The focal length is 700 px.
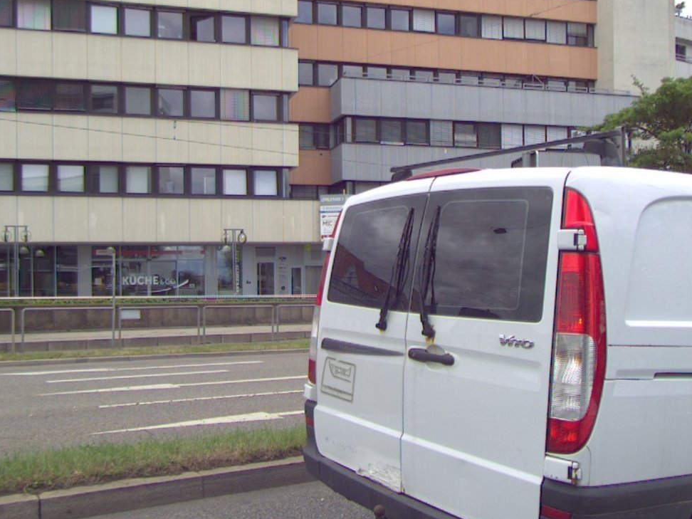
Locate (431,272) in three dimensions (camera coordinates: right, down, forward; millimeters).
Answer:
(519, 74, 4341)

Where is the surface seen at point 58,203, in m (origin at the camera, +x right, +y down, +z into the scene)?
(-13.84, -2.61, 32.91)

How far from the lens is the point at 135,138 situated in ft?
112

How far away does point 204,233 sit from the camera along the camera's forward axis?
1383 inches

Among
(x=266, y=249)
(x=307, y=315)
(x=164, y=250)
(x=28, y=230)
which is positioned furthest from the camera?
(x=164, y=250)

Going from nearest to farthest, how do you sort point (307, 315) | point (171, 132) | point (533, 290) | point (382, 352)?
point (533, 290), point (382, 352), point (307, 315), point (171, 132)

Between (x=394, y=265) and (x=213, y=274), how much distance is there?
34287mm

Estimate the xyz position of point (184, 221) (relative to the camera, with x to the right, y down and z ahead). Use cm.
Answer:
(-820, -185, 3483)

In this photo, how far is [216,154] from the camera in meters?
35.4

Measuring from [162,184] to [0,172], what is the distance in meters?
8.09

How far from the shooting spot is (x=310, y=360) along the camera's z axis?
10.7 feet

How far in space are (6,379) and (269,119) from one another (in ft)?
91.0

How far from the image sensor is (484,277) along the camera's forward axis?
7.98ft

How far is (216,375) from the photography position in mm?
10397

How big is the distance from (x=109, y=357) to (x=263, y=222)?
22.8 m

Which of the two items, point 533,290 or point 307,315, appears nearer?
point 533,290

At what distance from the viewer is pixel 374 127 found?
142 ft

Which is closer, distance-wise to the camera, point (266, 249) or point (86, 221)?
point (86, 221)

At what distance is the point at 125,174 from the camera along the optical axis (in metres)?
34.6

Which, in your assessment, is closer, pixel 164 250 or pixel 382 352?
pixel 382 352

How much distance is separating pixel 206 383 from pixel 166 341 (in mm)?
6736

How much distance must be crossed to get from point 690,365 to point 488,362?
0.89 metres

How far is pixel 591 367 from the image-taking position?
2430mm
